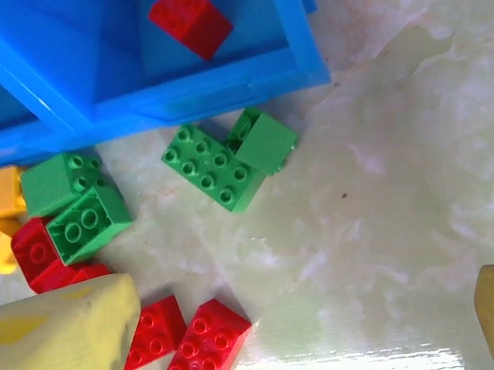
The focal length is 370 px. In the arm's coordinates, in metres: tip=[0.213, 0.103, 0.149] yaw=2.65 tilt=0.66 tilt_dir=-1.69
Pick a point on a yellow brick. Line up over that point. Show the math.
Yellow brick: at (8, 199)
Going straight down, the gripper lands at: (367, 240)
Offset right in the image ≈ -0.244 m
Offset up in the image ≈ 0.030 m
Image right, in the arm's axes = (cos(yaw), sin(yaw)) = (cos(2.65), sin(2.65)) = (-0.882, 0.472)
Image up, in the arm's axes = (-sin(yaw), cos(yaw)) = (-0.472, -0.882)
Move = offset right · image right + offset up · image up = -0.244 · (-0.882, 0.472) + 0.030 · (-0.472, -0.882) = (0.201, -0.142) m
Target = tip + move = (0.213, 0.103) + (0.201, -0.142) = (0.414, -0.039) m
Length of the move = √(0.201² + (-0.142)²) = 0.246 m
Lined up to begin with (within 0.02 m)? 0.246 ≥ 0.02, so no
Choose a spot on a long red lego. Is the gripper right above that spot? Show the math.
Long red lego: at (183, 13)
Going straight down, the gripper lands at: (367, 240)
Offset right in the image ≈ -0.101 m
Offset up in the image ≈ 0.142 m
Image right, in the arm's axes = (cos(yaw), sin(yaw)) = (cos(2.65), sin(2.65)) = (-0.882, 0.472)
Image up, in the arm's axes = (-sin(yaw), cos(yaw)) = (-0.472, -0.882)
Move = offset right · image right + offset up · image up = -0.101 · (-0.882, 0.472) + 0.142 · (-0.472, -0.882) = (0.022, -0.173) m
Target = tip + move = (0.213, 0.103) + (0.022, -0.173) = (0.235, -0.070) m
Length of the move = √(0.022² + (-0.173)²) = 0.174 m
Lined up (within 0.02 m)? 0.174 ≥ 0.02, so no
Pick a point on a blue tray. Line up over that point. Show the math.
Blue tray: at (85, 73)
Going straight down, the gripper lands at: (367, 240)
Offset right in the image ≈ -0.154 m
Offset up in the image ≈ 0.103 m
Image right, in the arm's axes = (cos(yaw), sin(yaw)) = (cos(2.65), sin(2.65)) = (-0.882, 0.472)
Image up, in the arm's axes = (-sin(yaw), cos(yaw)) = (-0.472, -0.882)
Move = offset right · image right + offset up · image up = -0.154 · (-0.882, 0.472) + 0.103 · (-0.472, -0.882) = (0.087, -0.164) m
Target = tip + move = (0.213, 0.103) + (0.087, -0.164) = (0.300, -0.061) m
Length of the move = √(0.087² + (-0.164)²) = 0.186 m
Lined up to begin with (within 0.02 m)? 0.186 ≥ 0.02, so no
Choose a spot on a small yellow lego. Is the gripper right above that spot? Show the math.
Small yellow lego: at (4, 228)
Going straight down, the gripper lands at: (367, 240)
Offset right in the image ≈ -0.267 m
Offset up in the image ≈ 0.010 m
Image right, in the arm's axes = (cos(yaw), sin(yaw)) = (cos(2.65), sin(2.65)) = (-0.882, 0.472)
Image up, in the arm's axes = (-sin(yaw), cos(yaw)) = (-0.472, -0.882)
Move = offset right · image right + offset up · image up = -0.267 · (-0.882, 0.472) + 0.010 · (-0.472, -0.882) = (0.231, -0.135) m
Target = tip + move = (0.213, 0.103) + (0.231, -0.135) = (0.444, -0.032) m
Length of the move = √(0.231² + (-0.135)²) = 0.268 m
Lined up (within 0.02 m)? 0.268 ≥ 0.02, so no
